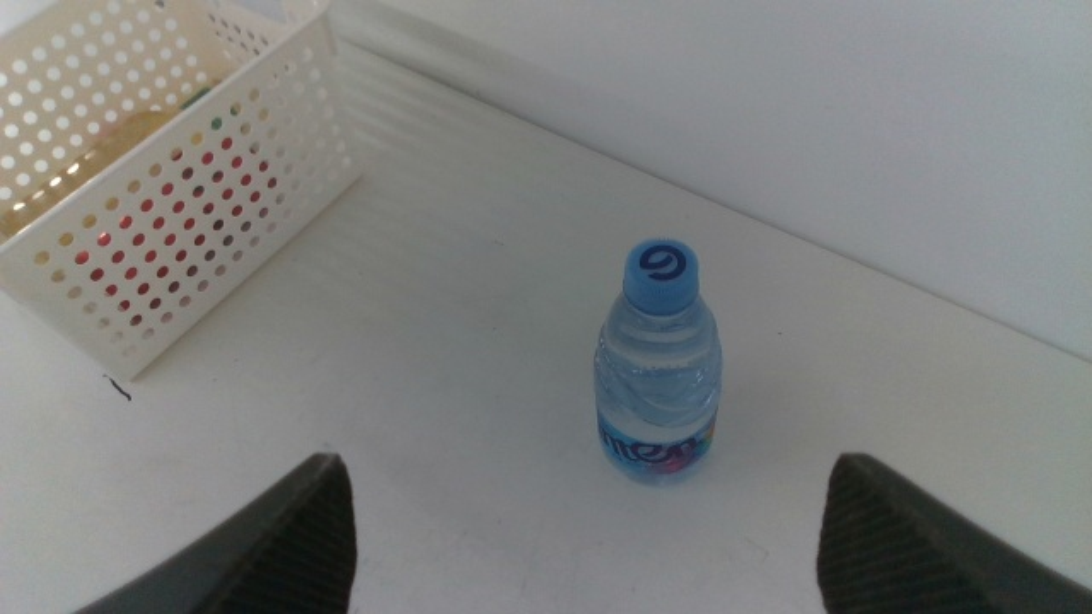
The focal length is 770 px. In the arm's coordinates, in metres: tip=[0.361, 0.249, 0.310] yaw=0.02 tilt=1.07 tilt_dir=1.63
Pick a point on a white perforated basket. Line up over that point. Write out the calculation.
White perforated basket: at (123, 265)
Where the gripper would land: below the image
Error right in the image ≈ -0.264 m
Error up in the image ≈ 0.256 m
Image right, in the arm's axes = (cos(yaw), sin(yaw)) = (cos(0.02), sin(0.02)) = (1.000, 0.020)
Image up, in the arm's axes = (-sin(yaw), cos(yaw)) = (-0.020, 1.000)
Move = error right × image right + error up × image up = -0.264 × (1.000, 0.020) + 0.256 × (-0.020, 1.000) = (-0.269, 0.251) m
Goal = tip + move = (0.361, 0.249) + (-0.269, 0.251) = (0.092, 0.500) m
Length of the move = √((-0.269)² + 0.251²) = 0.368 m
Lined up to begin with (within 0.02 m)? 0.368 ≥ 0.02, so no
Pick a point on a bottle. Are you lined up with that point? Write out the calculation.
Bottle: at (657, 352)
Where the gripper would land: below the image
Error right in the image ≈ 0.031 m
Error up in the image ≈ 0.160 m
Image right, in the arm's axes = (cos(yaw), sin(yaw)) = (cos(0.02), sin(0.02)) = (1.000, 0.020)
Image up, in the arm's axes = (-sin(yaw), cos(yaw)) = (-0.020, 1.000)
Move = error right × image right + error up × image up = 0.031 × (1.000, 0.020) + 0.160 × (-0.020, 1.000) = (0.028, 0.161) m
Goal = tip + move = (0.361, 0.249) + (0.028, 0.161) = (0.389, 0.410) m
Length of the move = √(0.028² + 0.161²) = 0.163 m
Lined up (within 0.02 m)? 0.163 ≥ 0.02, so no
